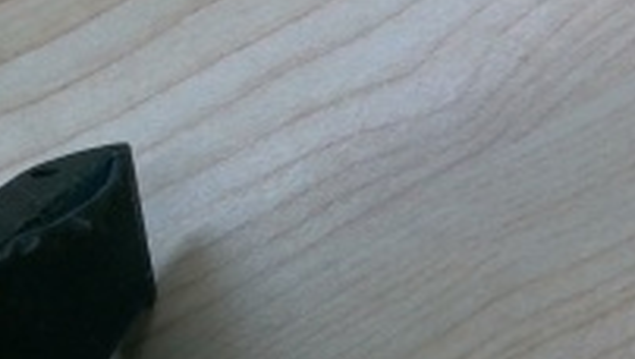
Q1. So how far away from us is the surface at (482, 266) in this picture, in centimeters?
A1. Approximately 9.4 centimeters.

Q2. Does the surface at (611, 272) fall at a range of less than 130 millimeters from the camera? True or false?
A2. true

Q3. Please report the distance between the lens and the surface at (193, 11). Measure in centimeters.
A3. About 11.9 centimeters from the camera.

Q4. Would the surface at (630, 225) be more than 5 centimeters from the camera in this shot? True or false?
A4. true

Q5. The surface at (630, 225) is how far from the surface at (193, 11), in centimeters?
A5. roughly 7.8 centimeters

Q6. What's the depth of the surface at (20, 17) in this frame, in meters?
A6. Looks like 0.123 meters.

